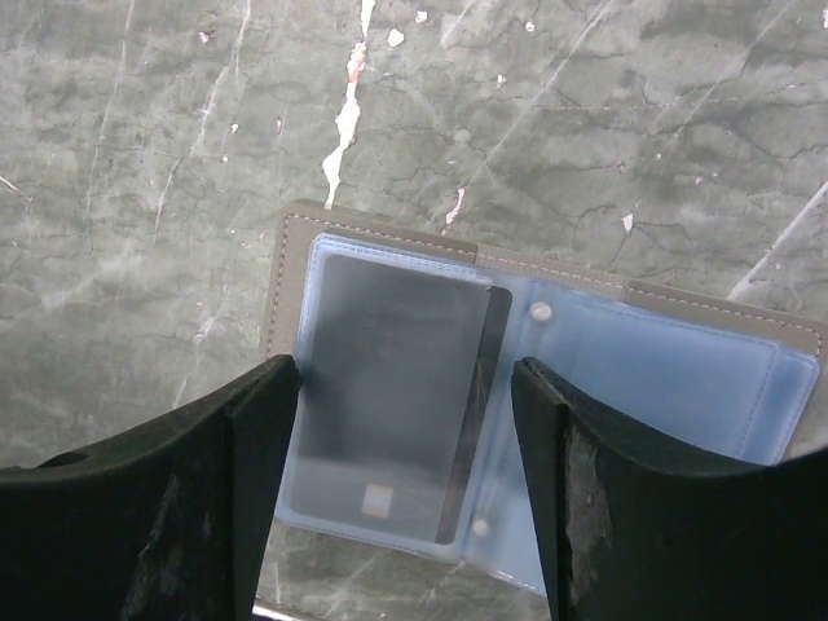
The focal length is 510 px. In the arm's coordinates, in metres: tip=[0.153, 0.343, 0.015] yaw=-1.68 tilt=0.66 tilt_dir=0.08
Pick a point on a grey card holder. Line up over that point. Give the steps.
Grey card holder: at (406, 326)
Going straight down, the gripper lands at: (415, 358)
Offset right in the picture ≈ -0.003 m
Offset up in the picture ≈ 0.010 m
Picture right, in the arm's axes = (cos(yaw), sin(yaw)) = (cos(-1.68), sin(-1.68)) = (-0.109, -0.994)
Picture up, in the arm's axes = (-sin(yaw), cos(yaw)) = (0.994, -0.109)
Move = offset right × picture right + offset up × picture up = -0.003 × (-0.109, -0.994) + 0.010 × (0.994, -0.109) = (0.010, 0.002) m
Goal = tip + move = (0.153, 0.343) + (0.010, 0.002) = (0.163, 0.345) m
Distance to move = √(0.010² + 0.002²) = 0.010 m
Lined up before the move (within 0.02 m)? 0.010 < 0.02, so yes
